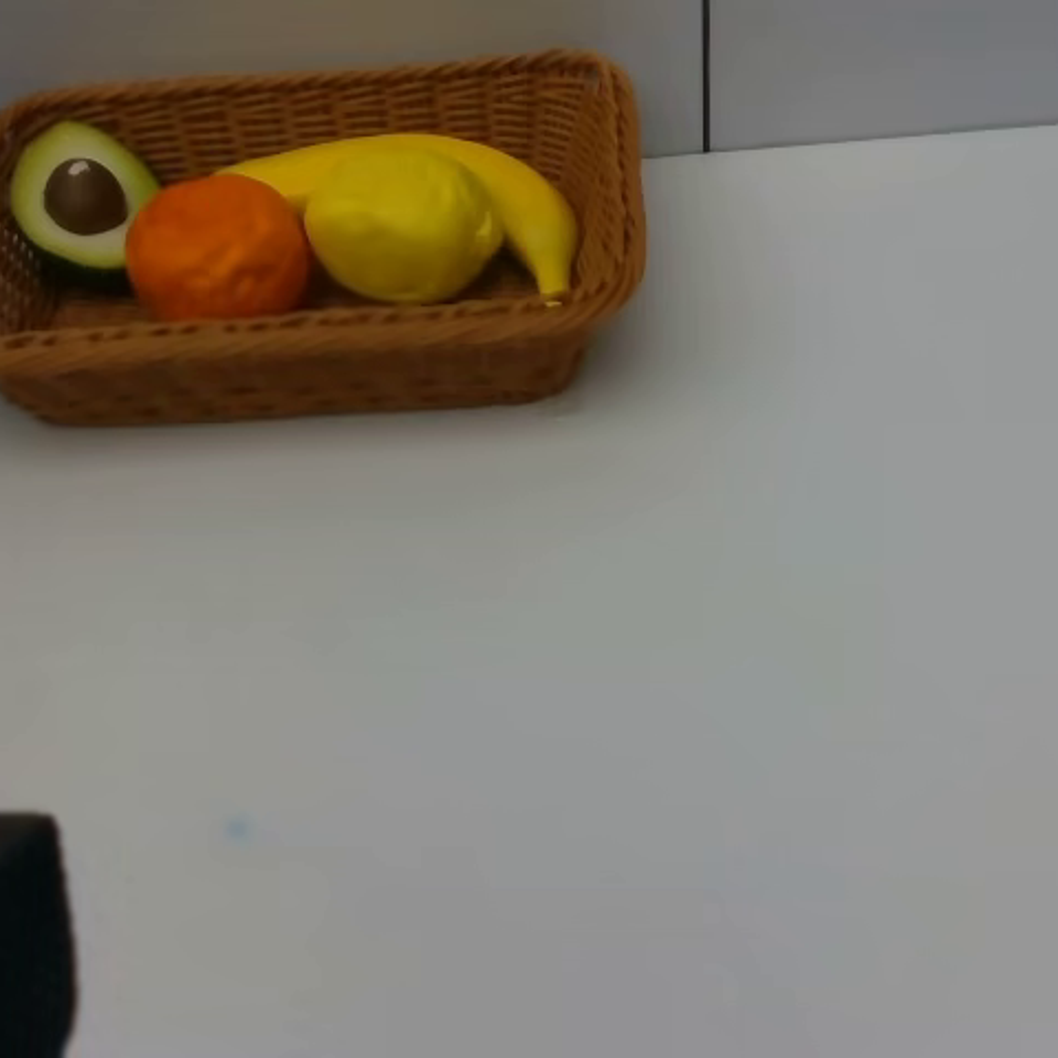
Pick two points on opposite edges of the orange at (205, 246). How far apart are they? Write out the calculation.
Physical size ≈ 7.3 cm
Edges: (126, 246), (307, 246)
Size in the image = 307 - 126 = 181 px
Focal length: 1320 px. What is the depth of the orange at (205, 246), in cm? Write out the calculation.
Distance = focal length × physical size / size in the image = 1320 × 7.3 / 181 = 53.2 cm
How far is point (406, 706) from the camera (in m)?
0.456
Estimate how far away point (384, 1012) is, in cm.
38.4
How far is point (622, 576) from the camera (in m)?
0.488
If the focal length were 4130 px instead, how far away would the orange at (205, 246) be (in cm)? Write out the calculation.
Distance = focal length × physical size / size in the image = 4130 × 7.3 / 181 = 166.6 cm
